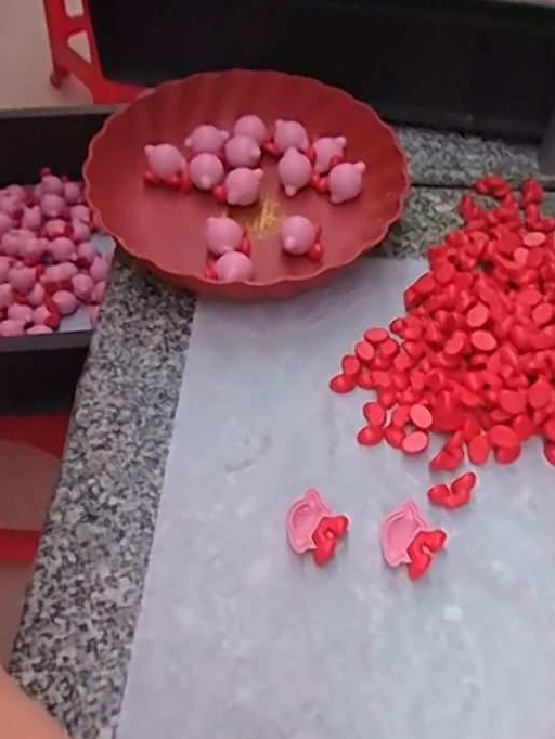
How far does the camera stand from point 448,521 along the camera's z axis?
15.68 inches

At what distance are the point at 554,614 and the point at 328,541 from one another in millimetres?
131

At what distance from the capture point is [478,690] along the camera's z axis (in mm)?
338

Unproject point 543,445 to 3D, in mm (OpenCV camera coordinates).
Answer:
(173, 50, 429)

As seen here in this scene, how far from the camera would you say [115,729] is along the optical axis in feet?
1.077

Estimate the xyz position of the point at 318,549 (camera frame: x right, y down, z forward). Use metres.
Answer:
(0.023, 0.102, 0.374)

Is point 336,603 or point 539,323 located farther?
point 539,323

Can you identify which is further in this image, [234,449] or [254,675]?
[234,449]

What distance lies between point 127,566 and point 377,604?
5.63 inches

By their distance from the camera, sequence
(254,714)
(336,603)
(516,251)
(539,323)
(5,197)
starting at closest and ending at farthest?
(254,714)
(336,603)
(539,323)
(516,251)
(5,197)

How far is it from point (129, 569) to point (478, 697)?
0.199 metres

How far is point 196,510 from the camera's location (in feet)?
1.314

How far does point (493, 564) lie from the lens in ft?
1.258

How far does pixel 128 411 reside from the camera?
443 mm

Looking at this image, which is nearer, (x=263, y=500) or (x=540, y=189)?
(x=263, y=500)

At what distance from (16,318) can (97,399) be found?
0.383 meters

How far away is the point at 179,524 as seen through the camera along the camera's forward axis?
0.394m

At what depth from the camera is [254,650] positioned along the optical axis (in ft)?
1.149

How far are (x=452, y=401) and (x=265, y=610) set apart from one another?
171 millimetres

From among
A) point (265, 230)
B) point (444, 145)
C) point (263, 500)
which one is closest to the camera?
point (263, 500)

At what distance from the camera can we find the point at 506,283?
482 millimetres

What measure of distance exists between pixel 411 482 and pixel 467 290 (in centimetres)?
15.2

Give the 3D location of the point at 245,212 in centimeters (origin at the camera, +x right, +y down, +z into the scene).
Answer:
(-2.7, -13.0, 56.0)
